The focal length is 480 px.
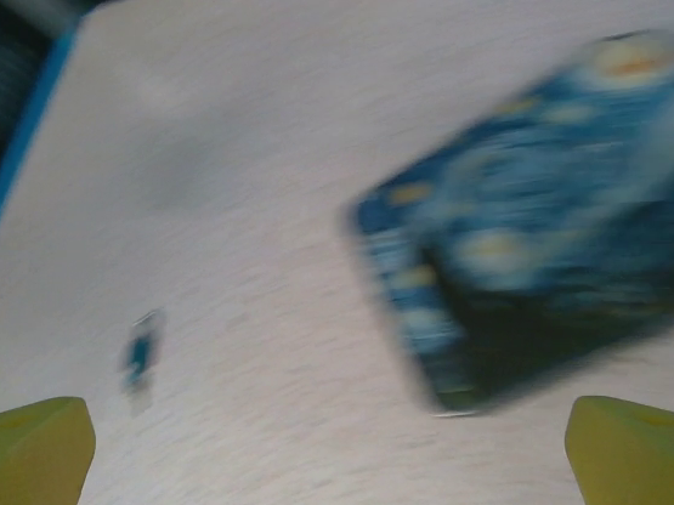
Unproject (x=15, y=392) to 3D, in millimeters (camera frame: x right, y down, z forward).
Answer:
(-335, 146, 481)

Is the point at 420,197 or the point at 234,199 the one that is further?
the point at 234,199

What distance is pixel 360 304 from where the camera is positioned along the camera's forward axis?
336 mm

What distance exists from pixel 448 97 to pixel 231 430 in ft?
0.97

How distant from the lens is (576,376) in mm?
262

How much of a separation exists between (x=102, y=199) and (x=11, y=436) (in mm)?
504

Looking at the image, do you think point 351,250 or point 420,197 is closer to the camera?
point 420,197

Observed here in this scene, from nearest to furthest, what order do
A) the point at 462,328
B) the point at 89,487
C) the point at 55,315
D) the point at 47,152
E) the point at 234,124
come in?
1. the point at 462,328
2. the point at 89,487
3. the point at 234,124
4. the point at 55,315
5. the point at 47,152

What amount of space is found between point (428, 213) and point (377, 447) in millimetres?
151

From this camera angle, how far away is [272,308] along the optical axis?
1.209 feet

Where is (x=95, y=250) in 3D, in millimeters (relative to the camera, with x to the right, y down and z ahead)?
(-259, -2, 499)

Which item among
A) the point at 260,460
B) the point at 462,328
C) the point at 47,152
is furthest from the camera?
the point at 47,152

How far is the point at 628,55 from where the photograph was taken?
0.23 m

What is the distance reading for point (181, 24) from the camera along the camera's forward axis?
0.57 meters

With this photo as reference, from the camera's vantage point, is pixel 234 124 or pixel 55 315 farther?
pixel 55 315

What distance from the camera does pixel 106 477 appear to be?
0.39m

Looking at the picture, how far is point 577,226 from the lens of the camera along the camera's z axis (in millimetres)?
215

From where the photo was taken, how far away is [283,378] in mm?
344

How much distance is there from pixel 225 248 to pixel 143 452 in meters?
0.18

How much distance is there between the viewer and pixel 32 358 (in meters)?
0.49

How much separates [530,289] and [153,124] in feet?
1.50

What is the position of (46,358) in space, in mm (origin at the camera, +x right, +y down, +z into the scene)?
(-298, 109, 475)

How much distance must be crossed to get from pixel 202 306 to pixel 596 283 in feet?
0.99
